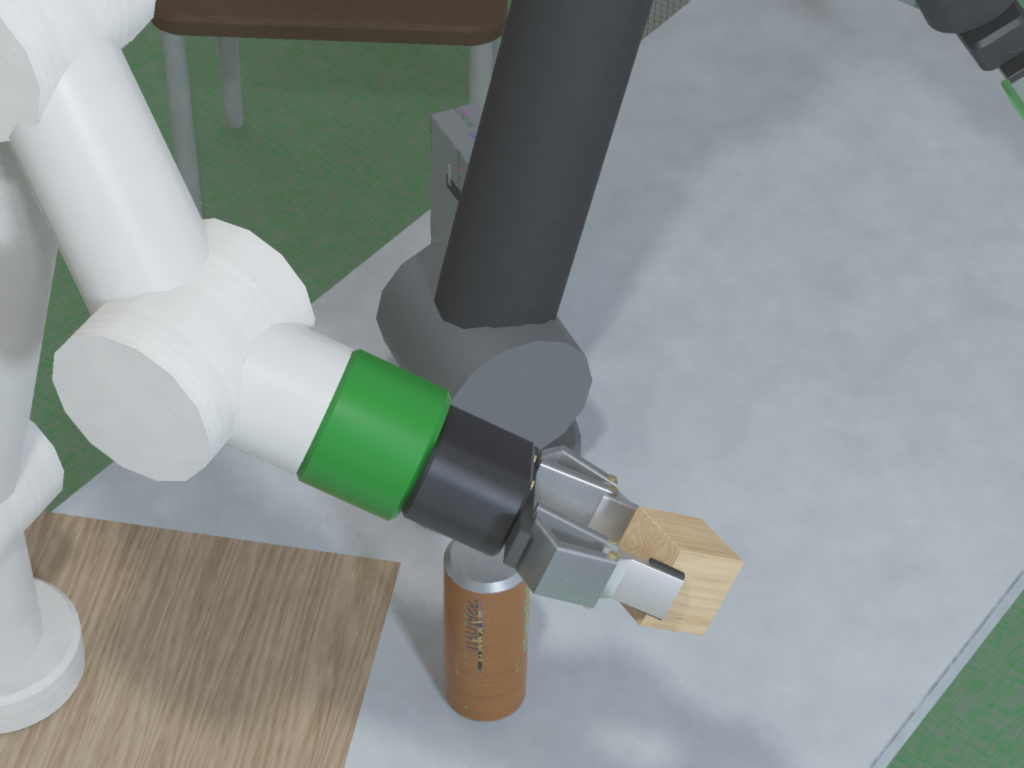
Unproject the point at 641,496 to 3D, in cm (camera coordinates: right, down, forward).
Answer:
(9.1, 7.9, 152.5)

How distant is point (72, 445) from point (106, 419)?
1.796 m

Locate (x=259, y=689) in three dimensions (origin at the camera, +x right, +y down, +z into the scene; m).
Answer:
(-0.163, 0.197, 1.395)

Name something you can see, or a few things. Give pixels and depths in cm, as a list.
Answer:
- can (484, 634): 131.5 cm

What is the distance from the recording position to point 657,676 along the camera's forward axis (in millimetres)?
1410

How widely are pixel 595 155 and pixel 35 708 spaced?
0.492 metres

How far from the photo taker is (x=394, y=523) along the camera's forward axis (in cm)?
150.2

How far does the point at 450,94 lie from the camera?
329.4 centimetres

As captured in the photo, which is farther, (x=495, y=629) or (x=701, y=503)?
(x=701, y=503)

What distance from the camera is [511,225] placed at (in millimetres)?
1350

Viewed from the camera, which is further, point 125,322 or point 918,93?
point 918,93

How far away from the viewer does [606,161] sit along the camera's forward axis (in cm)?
179.9

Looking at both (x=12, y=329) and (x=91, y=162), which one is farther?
(x=12, y=329)

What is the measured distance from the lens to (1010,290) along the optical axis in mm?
1692

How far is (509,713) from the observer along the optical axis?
54.23 inches

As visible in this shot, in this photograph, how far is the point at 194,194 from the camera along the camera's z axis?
111.33 inches

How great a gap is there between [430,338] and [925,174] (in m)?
0.565

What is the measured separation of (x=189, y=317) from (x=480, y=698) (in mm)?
473
